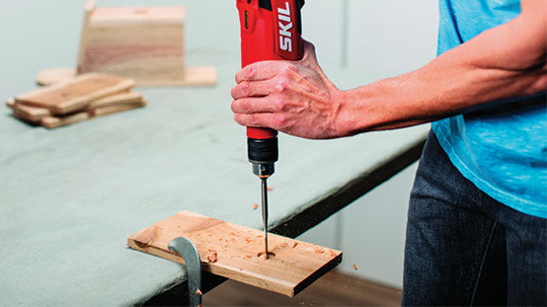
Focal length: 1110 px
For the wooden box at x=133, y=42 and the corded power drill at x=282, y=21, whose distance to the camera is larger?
the wooden box
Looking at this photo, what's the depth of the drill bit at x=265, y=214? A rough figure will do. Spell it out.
five feet
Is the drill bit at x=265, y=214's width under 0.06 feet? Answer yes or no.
yes
